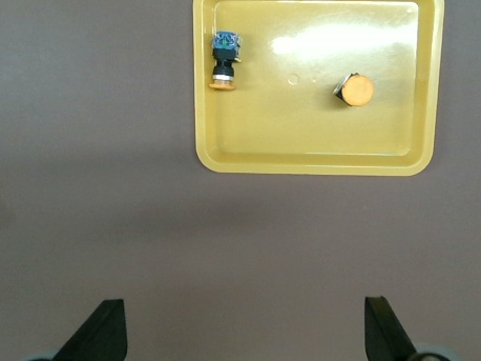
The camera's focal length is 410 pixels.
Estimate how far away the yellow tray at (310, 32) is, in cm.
55.6
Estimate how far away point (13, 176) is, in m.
0.633
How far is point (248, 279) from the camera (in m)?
0.640
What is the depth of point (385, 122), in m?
0.586
